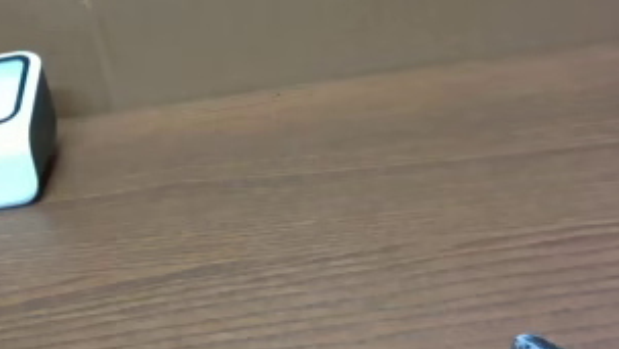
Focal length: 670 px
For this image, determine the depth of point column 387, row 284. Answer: 38.3 cm
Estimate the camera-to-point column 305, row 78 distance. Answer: 63.0 cm
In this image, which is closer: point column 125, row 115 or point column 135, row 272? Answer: Point column 135, row 272
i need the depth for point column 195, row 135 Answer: 56.4 cm
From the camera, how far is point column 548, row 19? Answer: 61.7 cm
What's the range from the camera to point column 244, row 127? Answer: 57.0 cm
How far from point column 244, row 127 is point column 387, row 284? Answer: 23.3 cm
